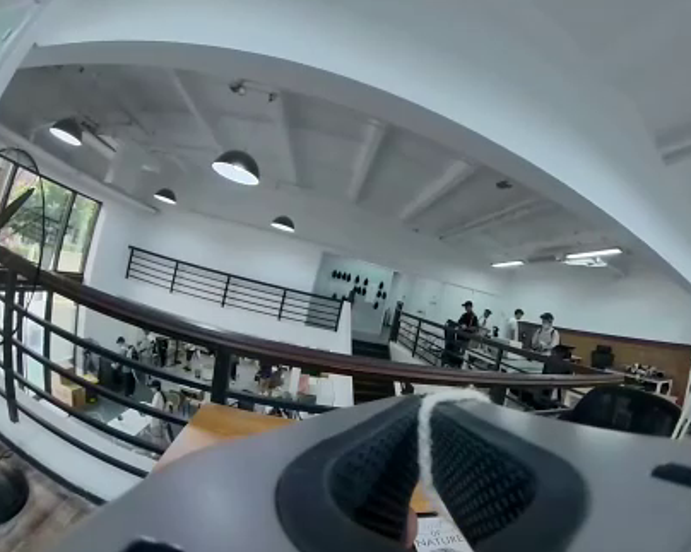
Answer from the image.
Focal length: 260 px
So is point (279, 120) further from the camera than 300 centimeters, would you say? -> yes
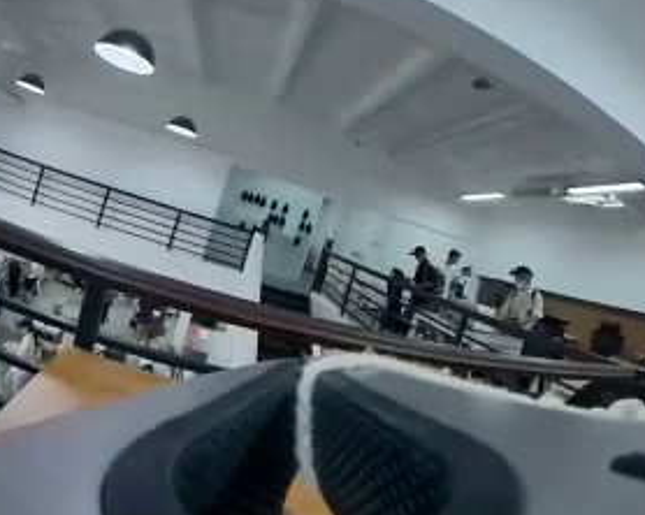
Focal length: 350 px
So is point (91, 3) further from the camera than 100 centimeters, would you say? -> yes
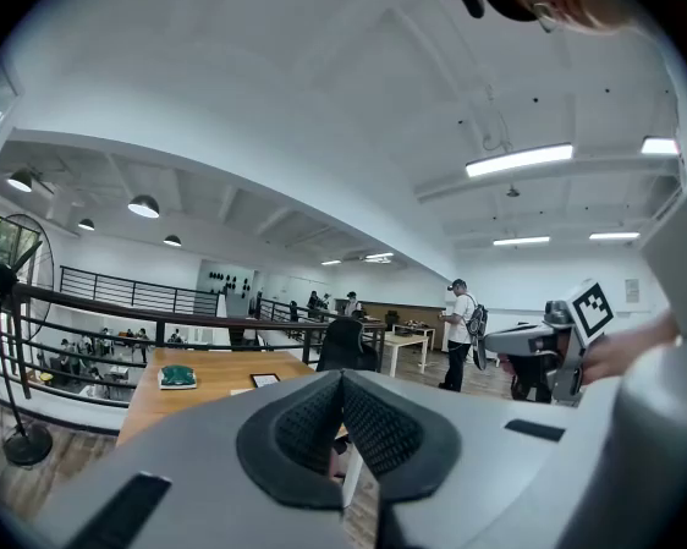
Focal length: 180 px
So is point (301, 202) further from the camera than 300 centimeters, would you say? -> no
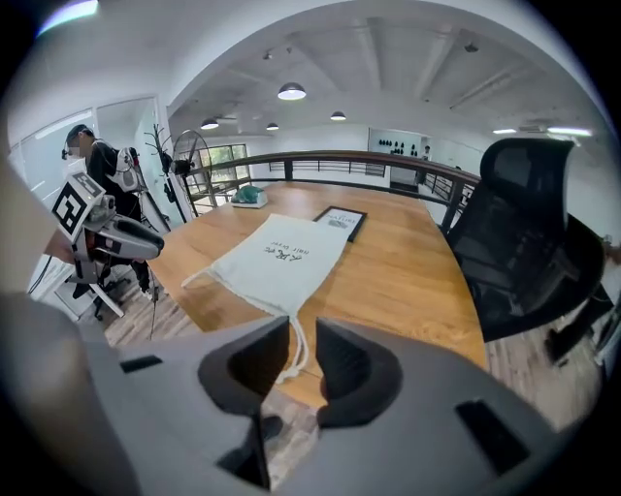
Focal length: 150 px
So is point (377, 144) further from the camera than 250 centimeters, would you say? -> yes
